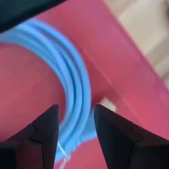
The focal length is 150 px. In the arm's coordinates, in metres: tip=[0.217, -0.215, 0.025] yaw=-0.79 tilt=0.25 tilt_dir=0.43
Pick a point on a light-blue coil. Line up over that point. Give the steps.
Light-blue coil: at (72, 80)
Spot straight below the gripper: (74, 105)
Error right in the picture ≈ -0.001 m
Error up in the picture ≈ 0.022 m
Picture right, in the arm's axes = (cos(yaw), sin(yaw)) = (cos(-0.79), sin(-0.79)) = (0.704, -0.710)
Picture up, in the arm's axes = (-sin(yaw), cos(yaw)) = (0.710, 0.704)
Move = error right × picture right + error up × picture up = -0.001 × (0.704, -0.710) + 0.022 × (0.710, 0.704) = (0.015, 0.016) m
New position = tip + move = (0.217, -0.215) + (0.015, 0.016) = (0.232, -0.199) m
Length of the move = √(0.015² + 0.016²) = 0.022 m
Already lined up (within 0.02 m)? 0.022 ≥ 0.02, so no
